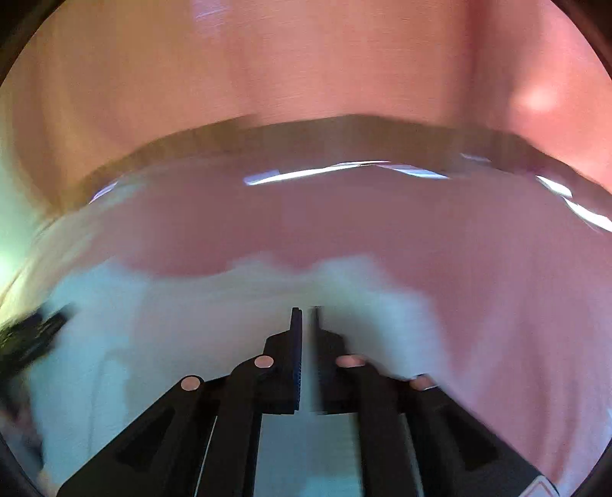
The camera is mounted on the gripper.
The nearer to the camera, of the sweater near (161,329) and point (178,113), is the sweater near (161,329).
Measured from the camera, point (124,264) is 7.3 inches away.
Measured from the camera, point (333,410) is 2.6 inches away.
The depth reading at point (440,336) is 5.1 inches.
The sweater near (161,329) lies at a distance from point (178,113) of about 13.3 inches.
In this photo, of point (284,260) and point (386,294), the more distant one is point (284,260).
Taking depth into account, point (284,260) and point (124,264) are 6.7 inches apart.
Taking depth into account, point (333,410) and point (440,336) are 3.9 inches apart.
